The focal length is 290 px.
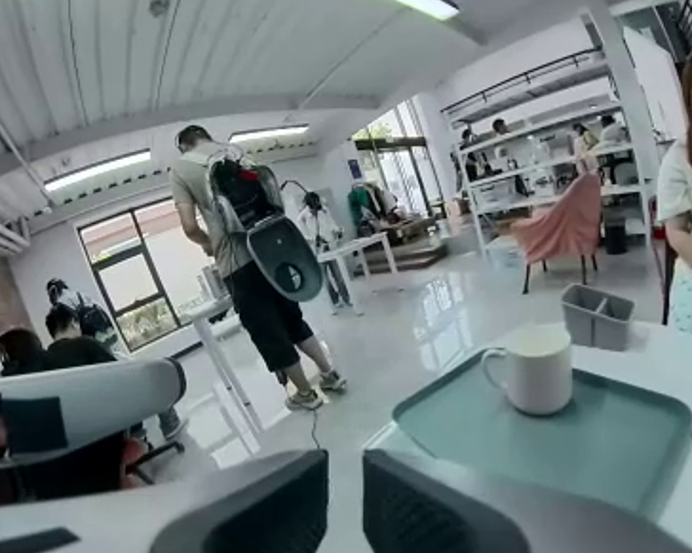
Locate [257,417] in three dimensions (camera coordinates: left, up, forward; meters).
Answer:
(0.606, -0.953, 1.755)

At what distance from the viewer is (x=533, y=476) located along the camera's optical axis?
0.22 m

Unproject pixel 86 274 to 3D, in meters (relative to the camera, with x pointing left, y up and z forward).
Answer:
(3.736, 0.124, 3.291)

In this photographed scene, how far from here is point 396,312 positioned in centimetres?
282.0

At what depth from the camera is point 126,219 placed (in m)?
3.79

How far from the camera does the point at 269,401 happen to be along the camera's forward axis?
1.91 metres

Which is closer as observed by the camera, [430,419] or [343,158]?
[430,419]

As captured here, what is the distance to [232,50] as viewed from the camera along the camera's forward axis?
2.15 meters

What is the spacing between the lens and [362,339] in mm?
2472

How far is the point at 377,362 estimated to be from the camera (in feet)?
6.58

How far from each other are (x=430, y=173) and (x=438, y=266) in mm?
2839

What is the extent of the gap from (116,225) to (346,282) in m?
3.69

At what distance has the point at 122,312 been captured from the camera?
12.135 feet

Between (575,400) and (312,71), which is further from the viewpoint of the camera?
(312,71)

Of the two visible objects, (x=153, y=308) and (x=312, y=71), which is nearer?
(x=312, y=71)

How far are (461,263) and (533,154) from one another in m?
1.59

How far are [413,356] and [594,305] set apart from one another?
1.57m

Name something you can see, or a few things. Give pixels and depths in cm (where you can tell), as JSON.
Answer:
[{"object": "tray", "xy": [618, 434]}, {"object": "cup", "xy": [538, 369], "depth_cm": 27.6}]
